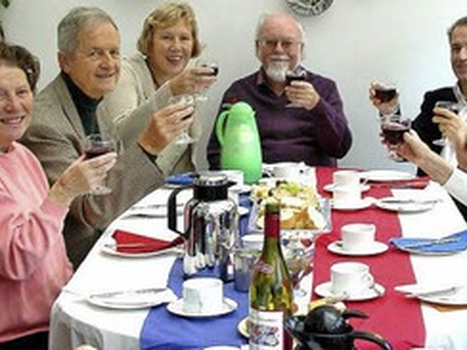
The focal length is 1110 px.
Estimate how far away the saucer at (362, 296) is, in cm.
221.3
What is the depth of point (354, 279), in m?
2.213
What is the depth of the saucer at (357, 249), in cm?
261.8
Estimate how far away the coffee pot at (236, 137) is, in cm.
372.5
